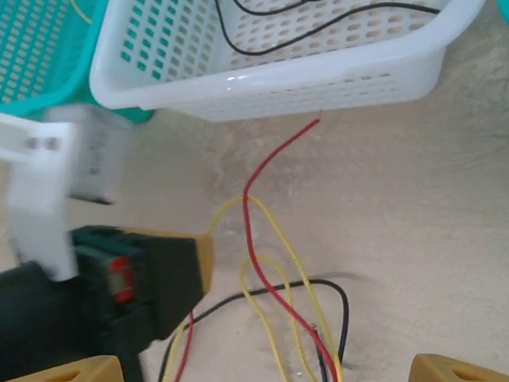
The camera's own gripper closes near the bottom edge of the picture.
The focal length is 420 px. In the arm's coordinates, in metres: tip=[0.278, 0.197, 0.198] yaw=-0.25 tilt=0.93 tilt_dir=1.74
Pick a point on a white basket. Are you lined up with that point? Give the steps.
White basket: pixel (163, 52)
Going straight down, the gripper lands at: (418, 377)
Offset right in the image ~ -0.161 m
Offset up in the image ~ 0.252 m
Image right, in the arm's axes = (cos(yaw), sin(yaw)) = (cos(-0.25), sin(-0.25)) = (0.969, -0.247)
Image up, in the arm's axes = (-sin(yaw), cos(yaw)) = (0.247, 0.969)
Move = offset right * image right + offset up * image up = -0.161 * (0.969, -0.247) + 0.252 * (0.247, 0.969) = (-0.094, 0.284) m
Goal = tip + move = (0.278, 0.197) + (-0.094, 0.284) = (0.184, 0.481) m
Distance to move = sqrt((-0.094)**2 + 0.284**2) = 0.299 m
Lined up (within 0.02 m)? 0.299 >= 0.02, so no
